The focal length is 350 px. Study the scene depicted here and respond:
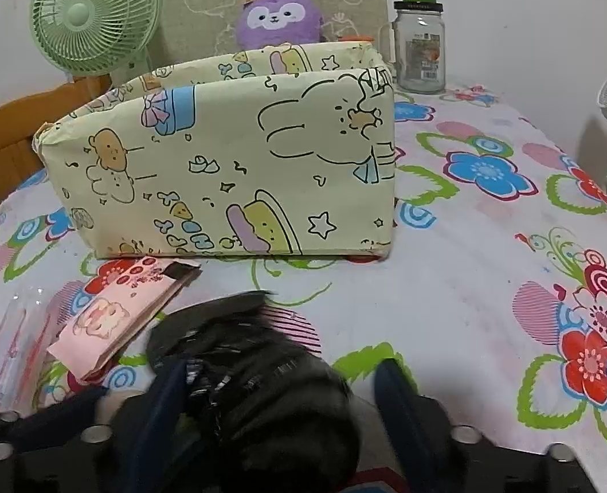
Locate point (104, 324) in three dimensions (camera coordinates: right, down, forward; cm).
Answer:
(-9.8, 3.7, 15.1)

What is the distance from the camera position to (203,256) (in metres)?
0.201

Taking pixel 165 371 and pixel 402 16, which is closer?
pixel 165 371

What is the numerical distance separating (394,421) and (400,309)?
73 millimetres

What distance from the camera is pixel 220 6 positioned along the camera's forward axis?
52.0 centimetres

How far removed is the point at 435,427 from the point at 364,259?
0.119 metres

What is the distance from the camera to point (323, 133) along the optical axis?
0.143 meters

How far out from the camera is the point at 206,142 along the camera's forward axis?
0.493 feet

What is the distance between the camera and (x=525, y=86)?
0.535 m

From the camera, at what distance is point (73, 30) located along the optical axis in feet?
1.124

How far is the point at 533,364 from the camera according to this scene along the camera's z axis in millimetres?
123

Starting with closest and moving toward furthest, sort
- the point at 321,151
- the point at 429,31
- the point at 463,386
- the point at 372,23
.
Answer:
the point at 463,386 → the point at 321,151 → the point at 429,31 → the point at 372,23

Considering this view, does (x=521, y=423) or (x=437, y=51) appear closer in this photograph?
(x=521, y=423)

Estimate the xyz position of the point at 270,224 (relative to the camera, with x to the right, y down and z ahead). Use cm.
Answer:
(-1.6, -1.1, 17.5)

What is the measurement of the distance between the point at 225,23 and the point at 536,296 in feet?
2.084

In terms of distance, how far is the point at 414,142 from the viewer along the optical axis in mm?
310

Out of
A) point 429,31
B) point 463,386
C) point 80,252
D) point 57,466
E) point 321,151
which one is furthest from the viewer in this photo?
point 429,31

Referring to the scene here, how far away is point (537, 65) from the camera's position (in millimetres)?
503

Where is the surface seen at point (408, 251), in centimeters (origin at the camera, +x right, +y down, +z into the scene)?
(5.8, 0.2, 18.9)

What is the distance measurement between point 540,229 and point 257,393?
20.3 cm

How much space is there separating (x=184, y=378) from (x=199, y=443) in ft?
0.072

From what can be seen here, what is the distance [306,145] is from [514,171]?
21.1 cm

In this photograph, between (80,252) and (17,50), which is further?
(17,50)
